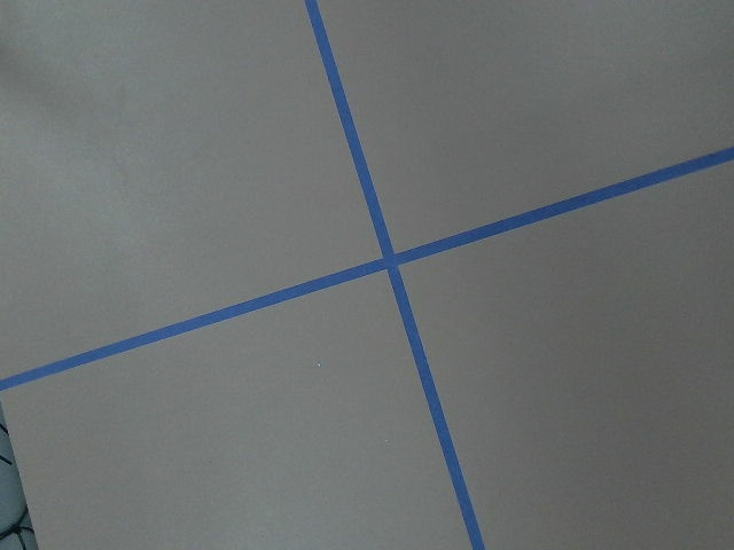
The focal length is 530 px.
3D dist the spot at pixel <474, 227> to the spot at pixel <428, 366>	12.4 cm.
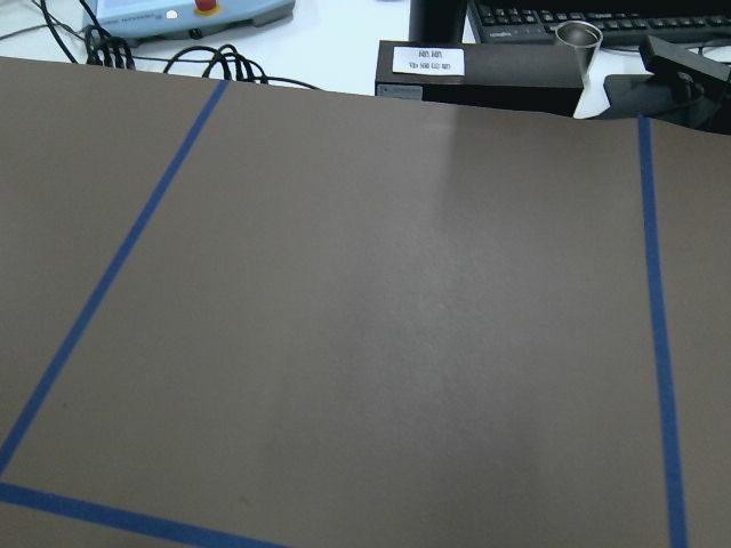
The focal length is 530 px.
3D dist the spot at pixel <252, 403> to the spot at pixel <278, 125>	27.7 cm.
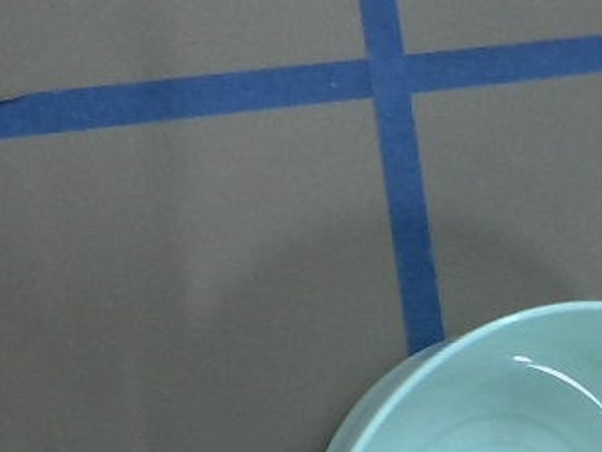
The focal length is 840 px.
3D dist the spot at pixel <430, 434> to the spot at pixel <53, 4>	13.6 cm.
